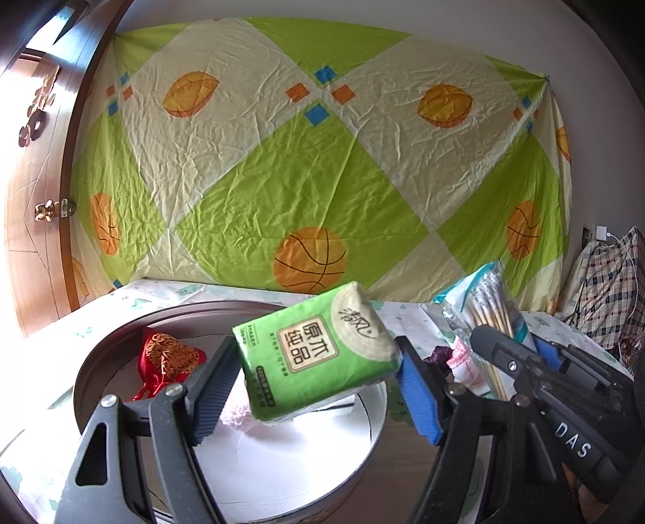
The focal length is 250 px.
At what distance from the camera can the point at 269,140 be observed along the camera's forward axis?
1.372 feet

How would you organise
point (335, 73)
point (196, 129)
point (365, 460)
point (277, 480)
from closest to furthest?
point (365, 460) < point (277, 480) < point (335, 73) < point (196, 129)

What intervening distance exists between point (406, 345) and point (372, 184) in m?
0.401

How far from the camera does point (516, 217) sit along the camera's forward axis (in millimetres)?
454

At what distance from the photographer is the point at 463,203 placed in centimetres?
44.5

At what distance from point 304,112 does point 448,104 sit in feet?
1.035

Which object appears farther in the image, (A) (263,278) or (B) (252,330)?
(A) (263,278)

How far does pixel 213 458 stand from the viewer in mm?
142

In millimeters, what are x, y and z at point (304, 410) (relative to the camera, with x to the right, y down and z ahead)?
(-4, 56, 91)

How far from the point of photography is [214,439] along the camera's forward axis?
162 millimetres

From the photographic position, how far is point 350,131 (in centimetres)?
41.1

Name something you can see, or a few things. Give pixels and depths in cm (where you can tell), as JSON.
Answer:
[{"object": "pink cloth", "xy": [238, 415], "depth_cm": 16.3}, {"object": "round metal tin", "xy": [362, 451]}, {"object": "green tissue pack", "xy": [313, 350], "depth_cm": 10.0}, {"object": "wooden door", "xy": [36, 202]}, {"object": "plaid bag", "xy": [612, 290]}, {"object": "red pouch", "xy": [166, 357], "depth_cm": 20.3}]

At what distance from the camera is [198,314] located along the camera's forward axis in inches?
11.36

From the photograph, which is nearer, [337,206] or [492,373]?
[492,373]

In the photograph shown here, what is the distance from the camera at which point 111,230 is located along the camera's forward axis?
18.55 inches

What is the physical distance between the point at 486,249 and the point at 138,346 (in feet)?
2.248

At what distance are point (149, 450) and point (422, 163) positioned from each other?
587 millimetres

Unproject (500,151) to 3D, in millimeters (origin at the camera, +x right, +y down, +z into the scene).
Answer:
(433, -291, 400)
